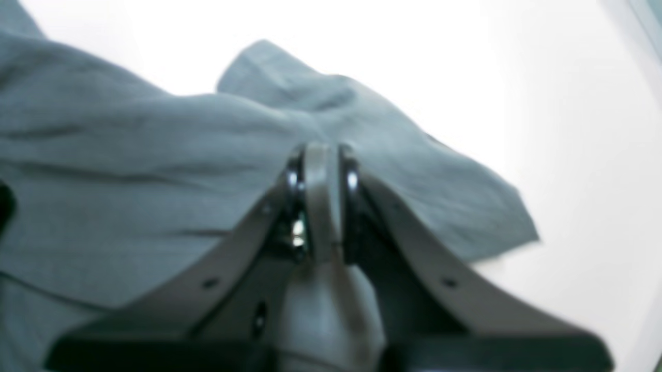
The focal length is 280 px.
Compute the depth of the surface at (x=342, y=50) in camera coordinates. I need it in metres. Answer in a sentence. From where the picture was taken, the surface at (x=342, y=50) is about 0.191 metres away.
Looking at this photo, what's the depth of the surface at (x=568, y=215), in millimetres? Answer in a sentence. The surface at (x=568, y=215) is at a depth of 243 millimetres.
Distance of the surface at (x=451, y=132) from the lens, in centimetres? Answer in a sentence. The camera sees the surface at (x=451, y=132) at a depth of 21.3 centimetres.
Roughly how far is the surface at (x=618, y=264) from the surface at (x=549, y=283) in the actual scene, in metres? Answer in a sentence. The surface at (x=549, y=283) lies at a distance from the surface at (x=618, y=264) of about 0.086 metres.
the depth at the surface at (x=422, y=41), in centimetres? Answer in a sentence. Relative to the camera, the surface at (x=422, y=41) sits at a depth of 20.8 centimetres.
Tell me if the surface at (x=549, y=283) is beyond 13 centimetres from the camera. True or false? True
